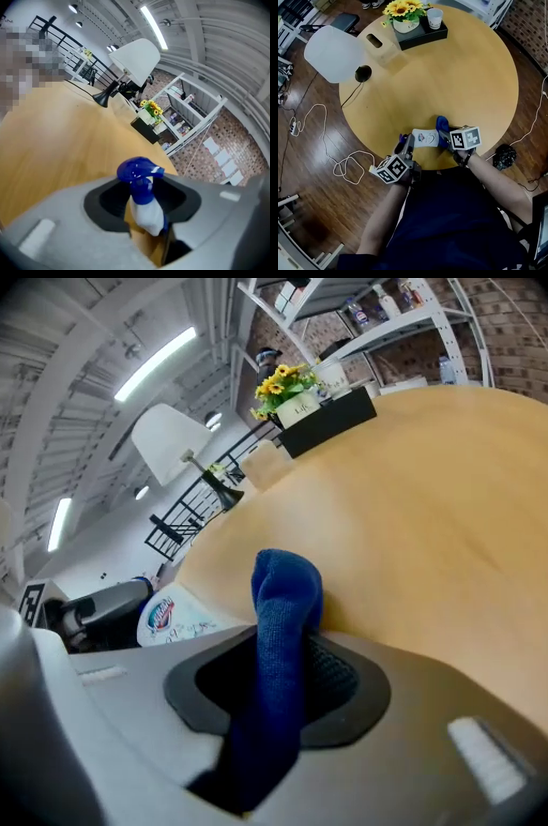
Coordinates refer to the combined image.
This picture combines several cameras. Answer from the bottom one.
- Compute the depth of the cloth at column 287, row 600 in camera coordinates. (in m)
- 0.094 m
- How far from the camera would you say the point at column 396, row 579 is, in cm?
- 9.7 cm
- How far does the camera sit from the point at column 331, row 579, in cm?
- 13.3 cm
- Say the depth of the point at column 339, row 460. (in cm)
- 24.6 cm
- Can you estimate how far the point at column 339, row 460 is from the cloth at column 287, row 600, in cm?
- 26.5 cm
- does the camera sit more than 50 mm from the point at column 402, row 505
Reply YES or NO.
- YES
